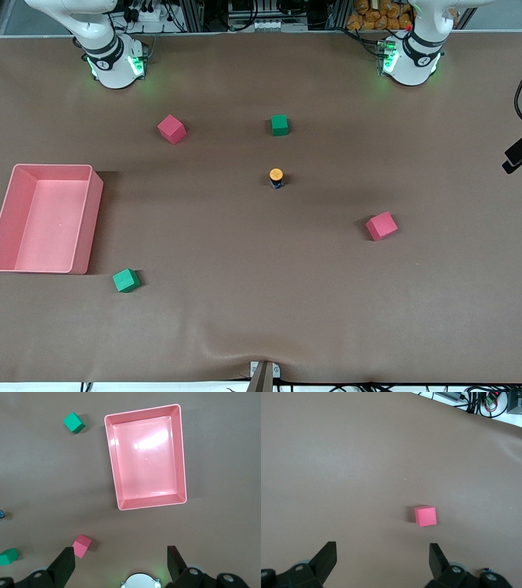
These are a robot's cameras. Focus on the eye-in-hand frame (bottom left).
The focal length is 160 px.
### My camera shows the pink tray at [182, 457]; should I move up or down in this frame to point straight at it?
up

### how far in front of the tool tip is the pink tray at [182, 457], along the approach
0.370 m

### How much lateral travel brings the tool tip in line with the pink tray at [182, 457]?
0.182 m right

